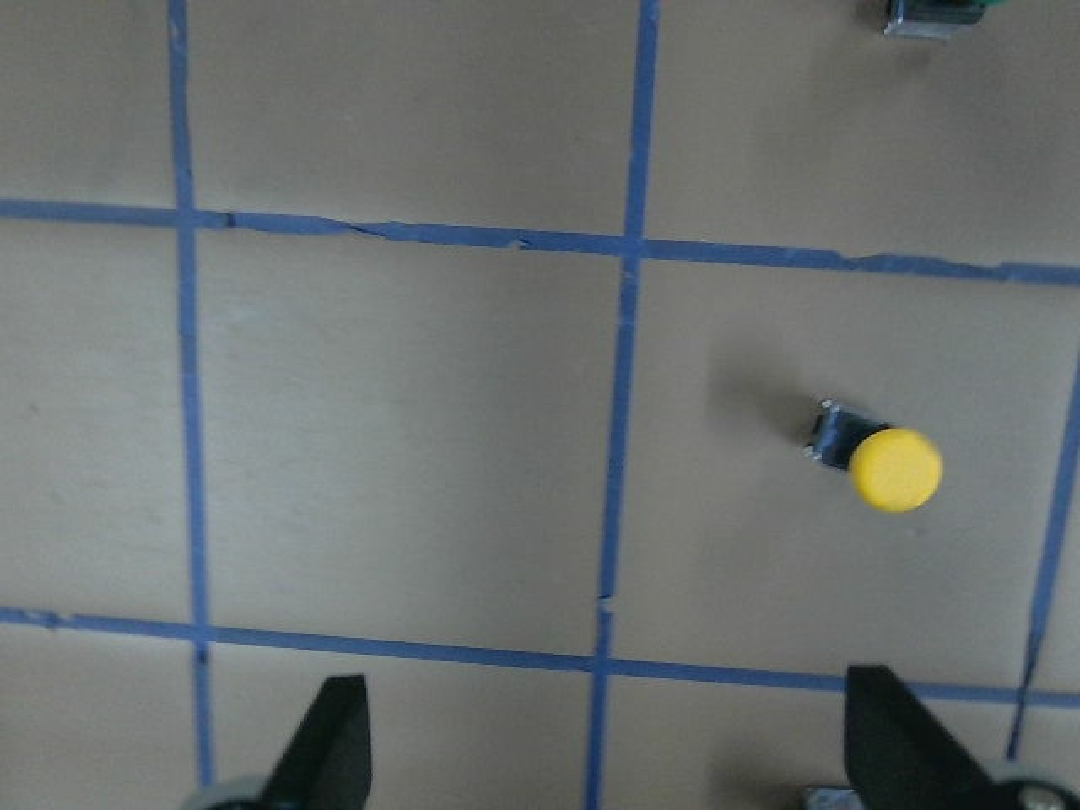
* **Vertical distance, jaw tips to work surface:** 10.8 inches
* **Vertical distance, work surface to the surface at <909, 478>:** 2.8 inches
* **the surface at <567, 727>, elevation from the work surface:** 0.0 inches
